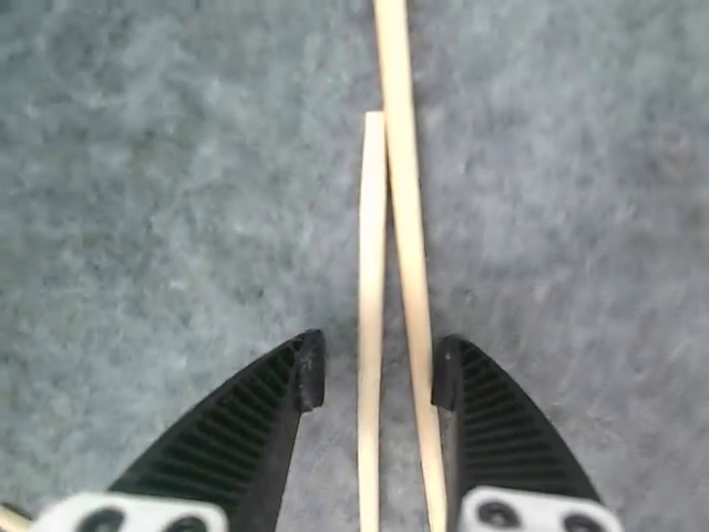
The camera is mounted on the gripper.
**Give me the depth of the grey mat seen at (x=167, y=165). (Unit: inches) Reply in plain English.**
The camera is separated from the grey mat seen at (x=167, y=165) by 4 inches.

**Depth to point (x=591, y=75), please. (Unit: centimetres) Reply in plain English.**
Measured from the camera, point (x=591, y=75) is 10 centimetres away.

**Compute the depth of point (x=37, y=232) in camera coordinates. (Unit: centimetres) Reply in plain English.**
From the lens, point (x=37, y=232) is about 11 centimetres away.

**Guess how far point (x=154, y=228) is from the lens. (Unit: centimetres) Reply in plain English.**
In camera coordinates, point (x=154, y=228) has a depth of 11 centimetres.

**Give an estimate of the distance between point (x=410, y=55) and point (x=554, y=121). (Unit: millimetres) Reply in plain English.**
The Euclidean distance from point (x=410, y=55) to point (x=554, y=121) measures 32 millimetres.

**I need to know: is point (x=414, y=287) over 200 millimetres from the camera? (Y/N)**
N

